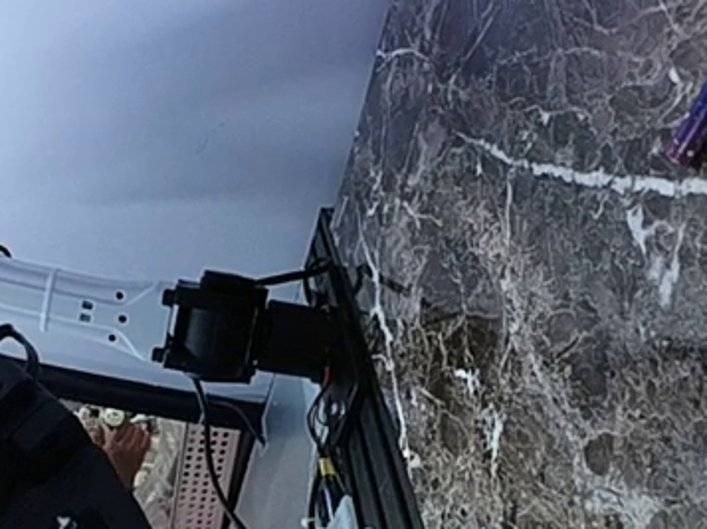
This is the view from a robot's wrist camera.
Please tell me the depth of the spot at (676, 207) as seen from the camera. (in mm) Roughly 215 millimeters.
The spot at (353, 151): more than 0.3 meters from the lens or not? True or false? True.
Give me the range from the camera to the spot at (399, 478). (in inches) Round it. Roughly 16 inches.
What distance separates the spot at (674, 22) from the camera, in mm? Roughly 224 millimeters.
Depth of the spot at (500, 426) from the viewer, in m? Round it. Roughly 0.30 meters.
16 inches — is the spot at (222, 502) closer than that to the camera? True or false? False.
